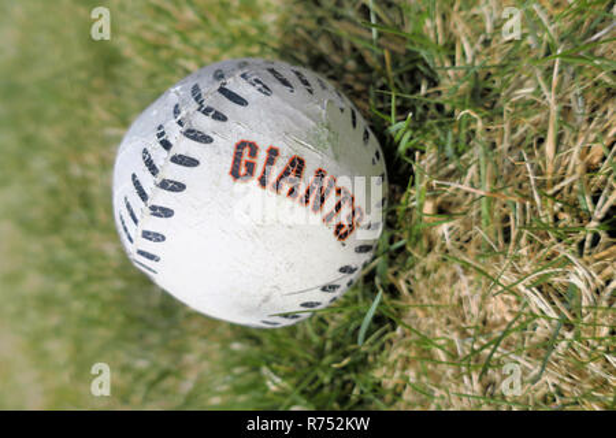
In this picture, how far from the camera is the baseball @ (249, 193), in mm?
The range from the camera to the baseball @ (249, 193) is 159 mm.
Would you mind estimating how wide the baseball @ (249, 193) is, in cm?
The true width of the baseball @ (249, 193) is 7.2 cm.
